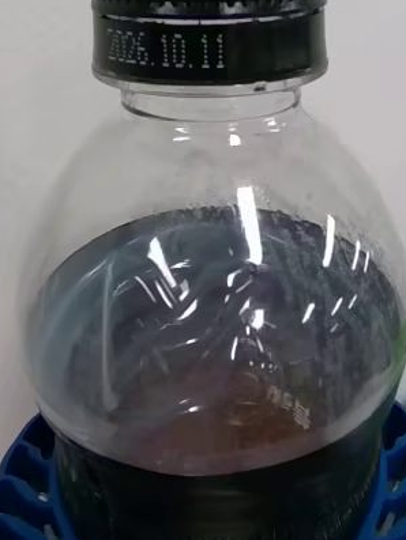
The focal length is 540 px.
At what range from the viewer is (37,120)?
7.07 inches

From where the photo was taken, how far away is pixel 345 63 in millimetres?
205

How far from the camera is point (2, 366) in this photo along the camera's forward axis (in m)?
0.221

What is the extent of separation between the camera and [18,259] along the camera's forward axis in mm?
201

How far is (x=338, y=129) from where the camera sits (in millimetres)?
218

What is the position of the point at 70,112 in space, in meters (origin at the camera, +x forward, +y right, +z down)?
(0.182, -0.045, -0.054)

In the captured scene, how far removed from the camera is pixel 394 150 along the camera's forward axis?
0.760 ft

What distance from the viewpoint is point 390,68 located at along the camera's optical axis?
0.695ft

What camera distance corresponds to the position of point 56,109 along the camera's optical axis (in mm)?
180

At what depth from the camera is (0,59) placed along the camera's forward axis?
0.167 metres
